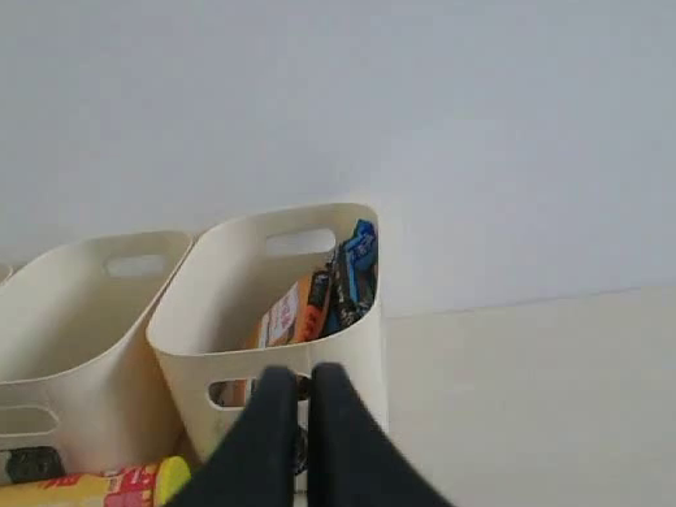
Between the spot at <247, 351> and the spot at <169, 432>, what's closest to the camera?

The spot at <247, 351>.

Tell which is farther away: the spot at <312, 87> or the spot at <204, 389>.

The spot at <312, 87>.

The spot at <271, 272> closer than the spot at <47, 24>? True or false?

False.

What's the distance from my viewpoint to the spot at <572, 202>? I need it in cm.

64.4 centimetres.

